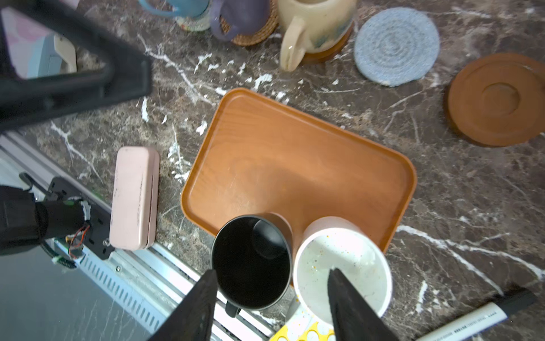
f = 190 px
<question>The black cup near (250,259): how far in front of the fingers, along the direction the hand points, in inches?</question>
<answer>5.1 in.</answer>
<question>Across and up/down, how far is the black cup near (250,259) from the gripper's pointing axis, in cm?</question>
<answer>Left 2.6 cm, down 13.9 cm.</answer>
